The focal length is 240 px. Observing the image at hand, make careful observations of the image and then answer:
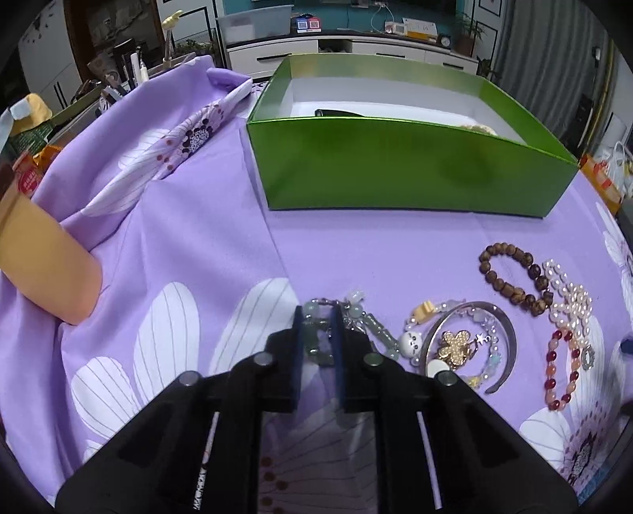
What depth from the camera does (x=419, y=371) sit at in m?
0.11

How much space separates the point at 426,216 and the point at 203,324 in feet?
0.56

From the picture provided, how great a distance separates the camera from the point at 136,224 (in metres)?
0.15

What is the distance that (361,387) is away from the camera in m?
0.07

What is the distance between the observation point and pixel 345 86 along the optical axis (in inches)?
10.18

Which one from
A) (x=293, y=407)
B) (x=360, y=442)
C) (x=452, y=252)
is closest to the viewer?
(x=293, y=407)

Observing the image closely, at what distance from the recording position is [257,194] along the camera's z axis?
17.9cm

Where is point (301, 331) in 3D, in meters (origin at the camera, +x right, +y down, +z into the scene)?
(-0.006, 0.035, 0.101)

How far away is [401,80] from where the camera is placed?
0.24 m

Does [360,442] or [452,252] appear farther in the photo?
[452,252]

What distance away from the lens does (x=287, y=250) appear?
6.12 inches

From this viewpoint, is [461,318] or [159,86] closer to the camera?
[461,318]

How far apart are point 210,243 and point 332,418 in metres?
0.12

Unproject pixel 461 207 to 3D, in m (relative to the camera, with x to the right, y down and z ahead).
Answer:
(0.114, -0.034, 0.166)

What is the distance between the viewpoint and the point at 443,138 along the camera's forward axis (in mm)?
116

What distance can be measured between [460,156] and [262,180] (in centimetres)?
12.9

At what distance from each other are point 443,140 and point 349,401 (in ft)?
0.45

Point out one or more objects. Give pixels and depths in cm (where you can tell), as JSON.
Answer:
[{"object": "green box", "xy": [408, 166], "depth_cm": 13.7}, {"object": "silver bangle", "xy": [503, 336]}, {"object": "purple flowered cloth", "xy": [222, 245], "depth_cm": 14.1}, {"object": "pale green bead bracelet", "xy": [319, 340]}, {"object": "gold flower charm", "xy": [455, 344], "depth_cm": 10.7}, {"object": "red bead bracelet", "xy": [554, 368]}]
